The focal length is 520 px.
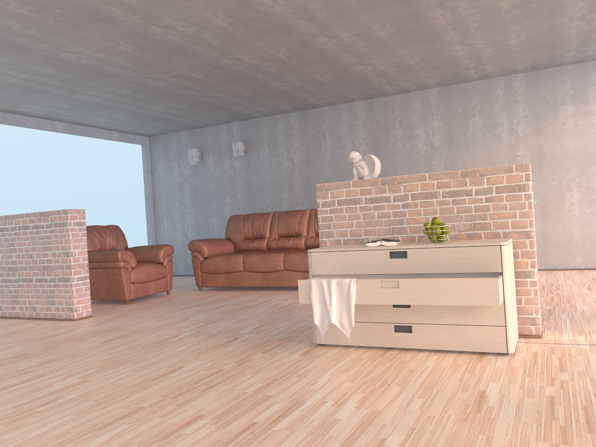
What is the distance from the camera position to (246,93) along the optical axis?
6549mm

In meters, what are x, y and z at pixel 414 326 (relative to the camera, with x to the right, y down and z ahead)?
(0.67, 0.60, 2.97)

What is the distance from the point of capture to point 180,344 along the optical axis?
3559mm

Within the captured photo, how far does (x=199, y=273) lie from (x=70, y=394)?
3973 mm

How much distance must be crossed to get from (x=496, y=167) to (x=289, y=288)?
3.50m

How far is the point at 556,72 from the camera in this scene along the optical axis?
20.6ft

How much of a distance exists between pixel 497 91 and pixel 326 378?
5.25 metres

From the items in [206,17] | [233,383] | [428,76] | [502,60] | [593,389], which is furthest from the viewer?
[428,76]

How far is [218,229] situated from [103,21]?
4.77 m

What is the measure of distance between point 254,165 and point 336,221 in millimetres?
4706

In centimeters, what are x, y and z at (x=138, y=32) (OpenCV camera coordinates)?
(-134, -160, 434)

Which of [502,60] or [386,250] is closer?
[386,250]

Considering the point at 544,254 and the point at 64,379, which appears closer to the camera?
the point at 64,379

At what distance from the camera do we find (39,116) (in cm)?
704

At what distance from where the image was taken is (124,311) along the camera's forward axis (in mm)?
5290

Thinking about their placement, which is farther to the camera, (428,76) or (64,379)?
(428,76)

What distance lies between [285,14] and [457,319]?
275cm

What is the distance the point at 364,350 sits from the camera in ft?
10.1

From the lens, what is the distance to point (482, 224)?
10.6 ft

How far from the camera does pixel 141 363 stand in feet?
10.2

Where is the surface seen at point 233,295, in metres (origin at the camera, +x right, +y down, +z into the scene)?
(-0.74, 0.83, 5.91)

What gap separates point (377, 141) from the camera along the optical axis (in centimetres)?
728

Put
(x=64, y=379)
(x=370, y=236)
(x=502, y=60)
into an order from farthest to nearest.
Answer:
(x=502, y=60) > (x=370, y=236) > (x=64, y=379)
